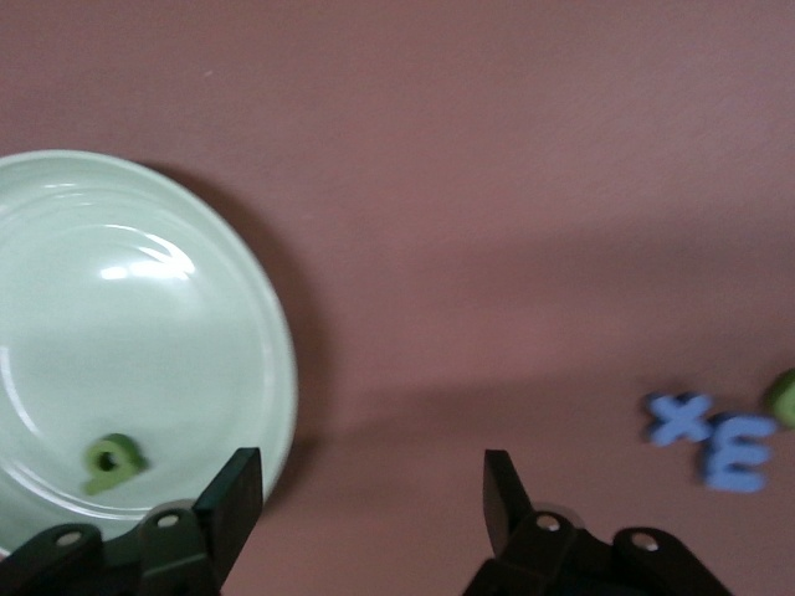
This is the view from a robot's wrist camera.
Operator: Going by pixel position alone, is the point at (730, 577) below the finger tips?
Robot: Yes.
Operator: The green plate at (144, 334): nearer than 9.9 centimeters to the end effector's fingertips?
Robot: No.
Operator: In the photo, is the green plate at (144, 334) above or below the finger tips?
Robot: Above.
